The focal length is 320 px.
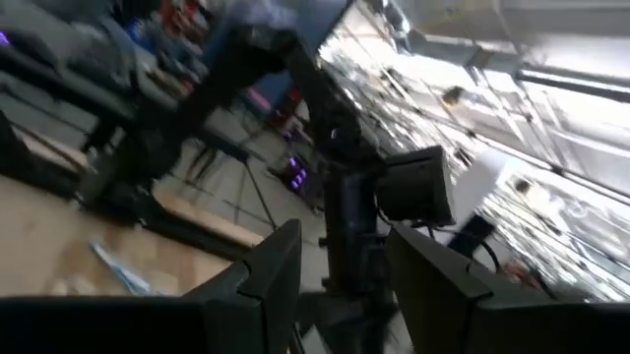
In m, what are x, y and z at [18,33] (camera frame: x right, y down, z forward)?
(-0.691, -0.336, 0.742)

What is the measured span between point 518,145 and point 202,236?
508.6cm

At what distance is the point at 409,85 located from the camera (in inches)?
201.52

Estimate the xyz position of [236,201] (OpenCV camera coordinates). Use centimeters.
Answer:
(-84.0, 24.3, 342.4)

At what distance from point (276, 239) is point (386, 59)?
5273mm

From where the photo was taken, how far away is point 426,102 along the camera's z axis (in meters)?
5.130

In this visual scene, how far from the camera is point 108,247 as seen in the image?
0.516 meters

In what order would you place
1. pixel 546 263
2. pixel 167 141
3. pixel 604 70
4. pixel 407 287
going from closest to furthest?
pixel 407 287 < pixel 167 141 < pixel 604 70 < pixel 546 263

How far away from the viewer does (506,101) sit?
4.072 m

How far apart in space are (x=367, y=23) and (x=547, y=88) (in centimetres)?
245.6

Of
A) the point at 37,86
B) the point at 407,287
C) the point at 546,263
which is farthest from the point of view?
the point at 546,263

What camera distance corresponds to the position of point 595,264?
172.91 inches

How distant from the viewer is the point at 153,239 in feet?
1.988

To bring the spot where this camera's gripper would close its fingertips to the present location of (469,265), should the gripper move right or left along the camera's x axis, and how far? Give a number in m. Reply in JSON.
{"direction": "right", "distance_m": 0.025}

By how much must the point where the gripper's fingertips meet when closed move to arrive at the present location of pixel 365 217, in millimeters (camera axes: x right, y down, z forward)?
(40, 21, 212)

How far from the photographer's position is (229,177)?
3858 millimetres

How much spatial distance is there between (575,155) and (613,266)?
1645mm

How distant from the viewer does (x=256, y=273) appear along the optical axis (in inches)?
2.64

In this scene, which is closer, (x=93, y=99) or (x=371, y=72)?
(x=93, y=99)

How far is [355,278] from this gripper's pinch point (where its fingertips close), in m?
0.216

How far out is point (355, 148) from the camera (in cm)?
32.7

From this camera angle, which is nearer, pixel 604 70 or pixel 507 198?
pixel 604 70

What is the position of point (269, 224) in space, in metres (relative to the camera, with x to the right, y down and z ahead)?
(-0.498, 0.500, 3.465)

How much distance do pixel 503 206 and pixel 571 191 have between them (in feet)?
3.032

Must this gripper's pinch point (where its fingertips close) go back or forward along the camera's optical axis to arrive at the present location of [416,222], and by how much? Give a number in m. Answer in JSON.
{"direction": "forward", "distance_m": 0.197}

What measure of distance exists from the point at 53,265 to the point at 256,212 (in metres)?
3.089
